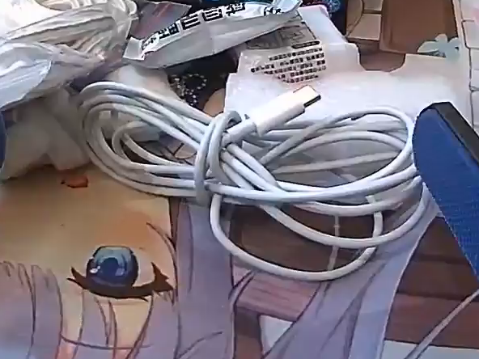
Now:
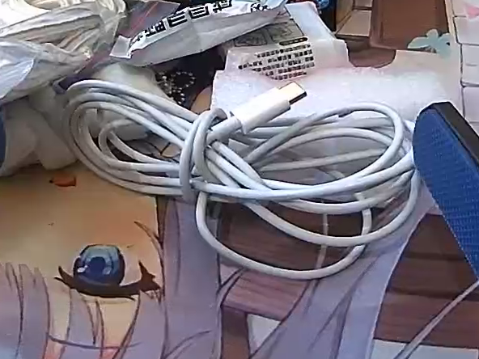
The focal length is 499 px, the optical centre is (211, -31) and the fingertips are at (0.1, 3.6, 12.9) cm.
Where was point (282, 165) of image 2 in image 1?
[295, 168]
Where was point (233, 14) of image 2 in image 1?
[246, 17]
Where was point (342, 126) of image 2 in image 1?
[355, 129]
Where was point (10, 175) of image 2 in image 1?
[22, 176]
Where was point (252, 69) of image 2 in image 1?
[264, 72]
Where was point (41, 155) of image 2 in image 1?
[54, 156]
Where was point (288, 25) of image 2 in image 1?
[300, 28]
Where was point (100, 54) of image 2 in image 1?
[113, 56]
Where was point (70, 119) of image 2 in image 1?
[84, 120]
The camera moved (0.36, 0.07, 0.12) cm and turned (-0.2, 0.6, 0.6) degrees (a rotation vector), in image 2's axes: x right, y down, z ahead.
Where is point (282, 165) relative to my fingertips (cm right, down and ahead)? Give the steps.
Same point in image 1: (295, 168)
Lens distortion: large, but it has little effect on this depth
Corrected for the turn = (295, 168) rotated by (0.2, -0.6, -0.6) degrees = (292, 165)
Disparity in x = 292 − 282 = 10 px
Pixels from centre = 292 − 211 = 81 px
Depth = (focal length × move right − pixels from centre × move ahead) ÷ disparity = (499 × 0.36 − 81 × 0.12) ÷ 10 = (179.64 − 9.72) ÷ 10 = 169.92 ÷ 10 = 17.0 cm
Right of the camera ≈ 2.6 cm
Down from the camera ≈ 7.1 cm
Offset = (right, down, depth) − fingertips = (2.6, 7.1, 17.0) − (0.1, 3.6, 12.9) = (2.5, 3.5, 4.1) cm
Between the fingers? no
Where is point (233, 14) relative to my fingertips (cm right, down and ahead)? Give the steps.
Same point in image 1: (246, 17)
Lens distortion: small
Corrected for the turn = (246, 17) rotated by (0.2, -0.6, -0.6) degrees = (241, 15)
Disparity in x = 241 − 233 = 8 px, too small to triangulate
Depth by eye ≈ 20.4 cm
Right of the camera = (x − centre x) × depth ÷ focal length = (233 − 211) × 20.4 ÷ 499 = 0.9 cm
Down from the camera = (y − centre y) × depth ÷ focal length = (14 − (-31)) × 20.4 ÷ 499 = 1.8 cm
Offset = (right, down, depth) − fingertips = (0.9, 1.8, 20.4) − (0.1, 3.6, 12.9) = (0.8, -1.8, 7.5) cm
Between the fingers? no
